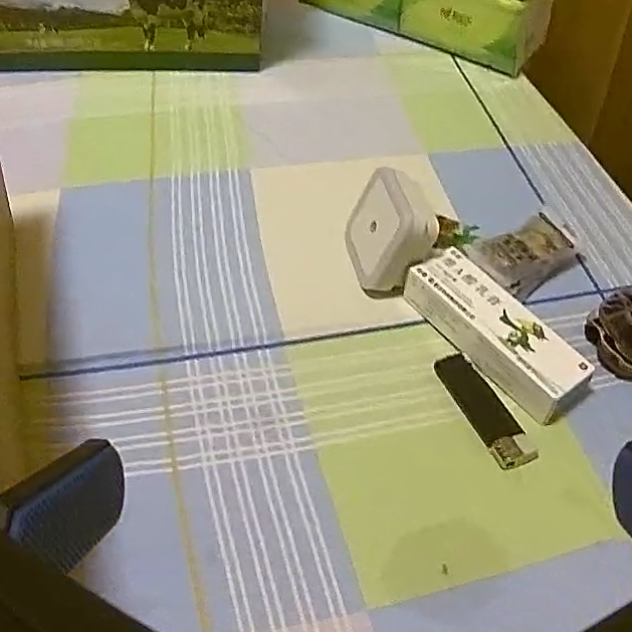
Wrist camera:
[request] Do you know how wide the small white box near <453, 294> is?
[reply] 4.6 centimetres or so.
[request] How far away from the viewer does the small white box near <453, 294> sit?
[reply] Roughly 45.5 centimetres.
